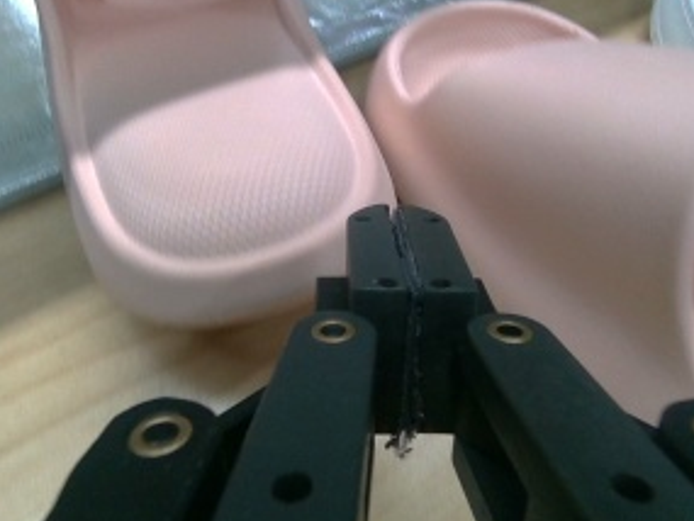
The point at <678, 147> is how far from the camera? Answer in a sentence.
It's 0.105 m away.

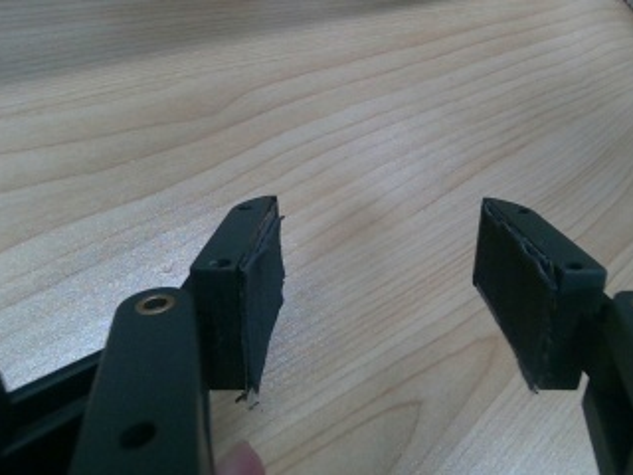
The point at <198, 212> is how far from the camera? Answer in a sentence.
It's 0.141 m away.

